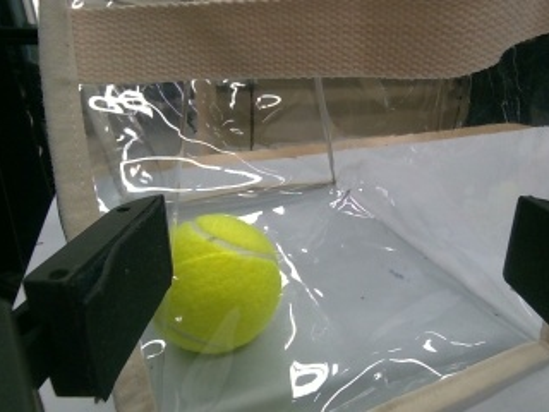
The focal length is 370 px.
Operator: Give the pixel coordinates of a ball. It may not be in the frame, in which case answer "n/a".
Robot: (x=223, y=284)
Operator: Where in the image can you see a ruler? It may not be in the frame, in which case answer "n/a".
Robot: n/a
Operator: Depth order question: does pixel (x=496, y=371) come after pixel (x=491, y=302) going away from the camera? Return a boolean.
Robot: false
